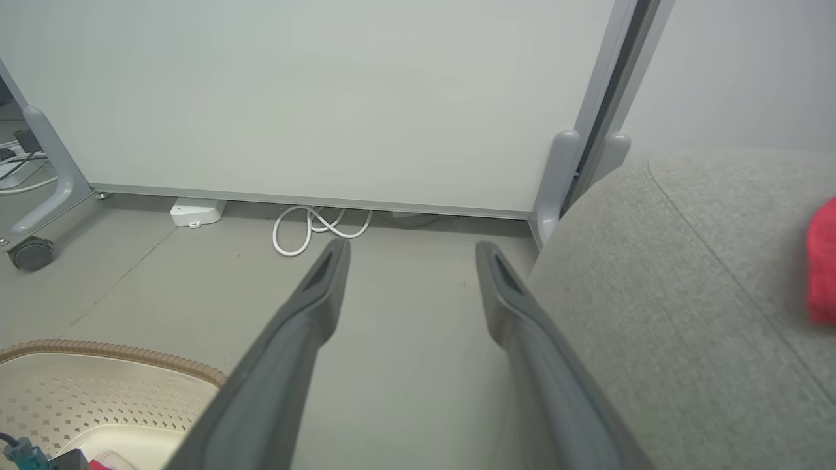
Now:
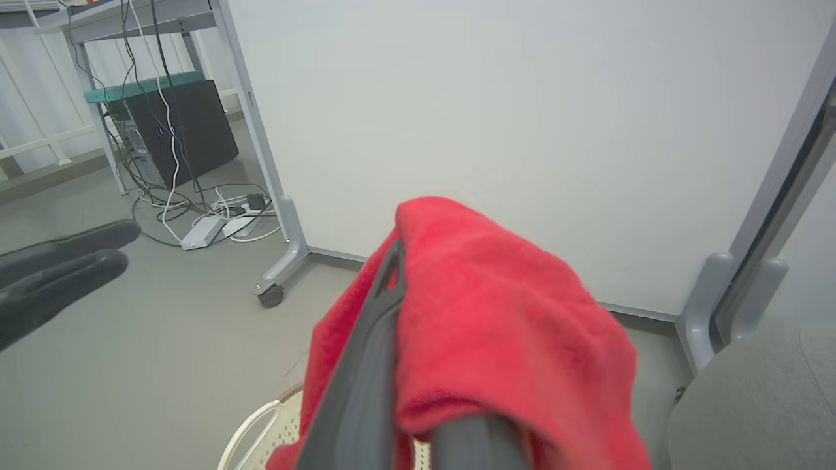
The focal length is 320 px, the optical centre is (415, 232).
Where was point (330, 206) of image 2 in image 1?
[99, 116]
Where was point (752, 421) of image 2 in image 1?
[596, 276]
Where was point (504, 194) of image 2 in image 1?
[324, 72]
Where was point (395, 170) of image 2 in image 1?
[171, 45]
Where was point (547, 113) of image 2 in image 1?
out of view
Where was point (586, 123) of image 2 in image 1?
out of view
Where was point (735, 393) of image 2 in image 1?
[576, 250]
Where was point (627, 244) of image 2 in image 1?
[474, 130]
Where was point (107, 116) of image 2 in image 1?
out of view
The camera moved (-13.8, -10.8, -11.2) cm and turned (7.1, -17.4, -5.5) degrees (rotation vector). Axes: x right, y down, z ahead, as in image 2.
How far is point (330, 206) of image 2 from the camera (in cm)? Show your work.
Match in image 1: (99, 116)
Lens distortion: too large to triangulate
Depth ≈ 82.4 cm
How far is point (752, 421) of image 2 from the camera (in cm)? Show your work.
Match in image 1: (596, 276)
Lens distortion: too large to triangulate
Depth ≈ 27.1 cm
